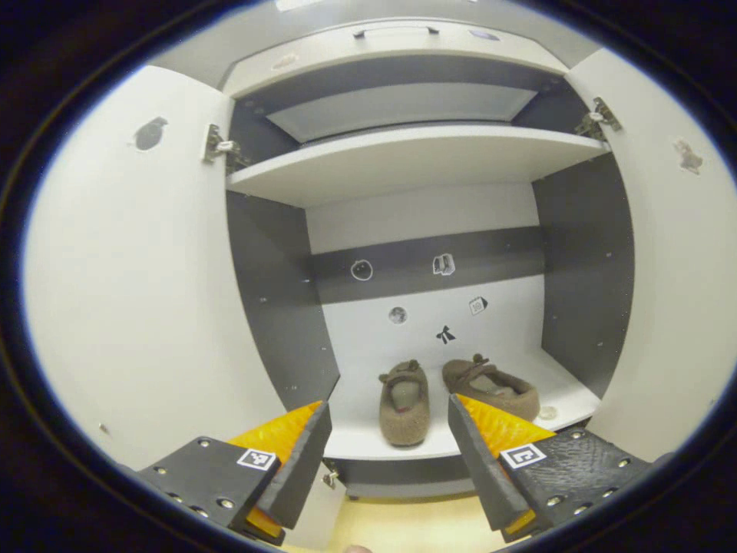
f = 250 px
Question: camera to the open shoe cabinet at (x=420, y=164) distance pls
(Unit: centimeters)
Answer: 31.0 centimeters.

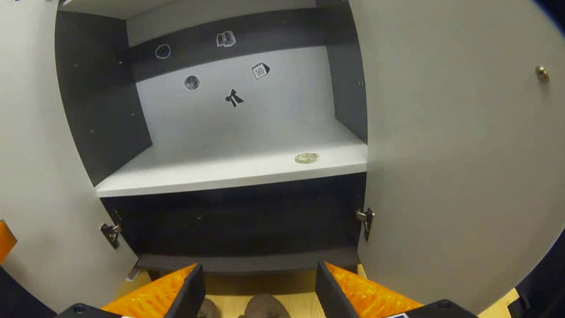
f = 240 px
Question: camera to the open shoe cabinet at (x=228, y=169) distance pls
(Unit: centimeters)
Answer: 32.4 centimeters.

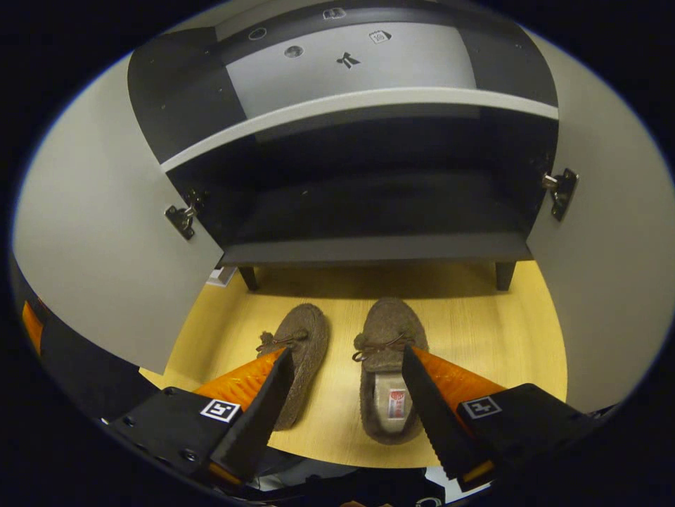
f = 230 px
Question: camera to the open shoe cabinet at (x=381, y=250) distance pls
(Unit: centimeters)
Answer: 26.7 centimeters.

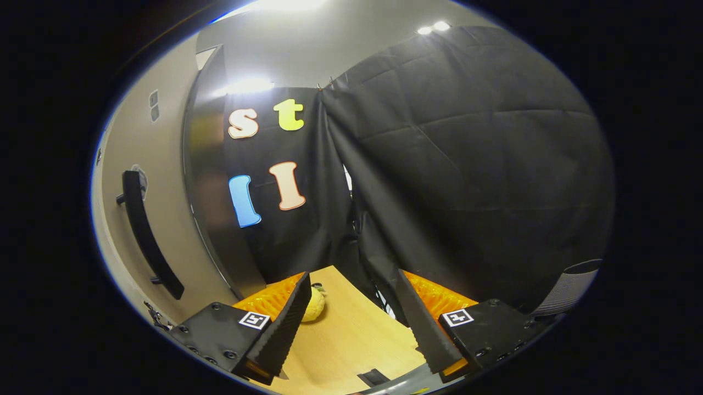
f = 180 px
Question: camera to the spot at (x=285, y=229) distance pls
(Unit: centimeters)
Answer: 95.8 centimeters.

